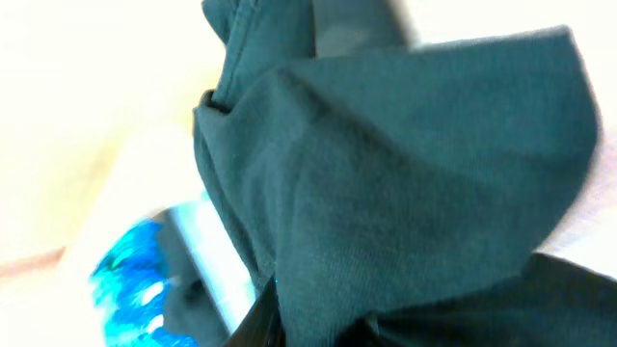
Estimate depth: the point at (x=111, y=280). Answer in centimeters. Maybe 44.7 centimeters.
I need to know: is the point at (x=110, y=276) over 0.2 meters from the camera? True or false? true
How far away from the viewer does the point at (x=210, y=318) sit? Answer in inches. About 14.2 inches from the camera.
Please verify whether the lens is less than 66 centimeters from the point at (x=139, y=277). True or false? true
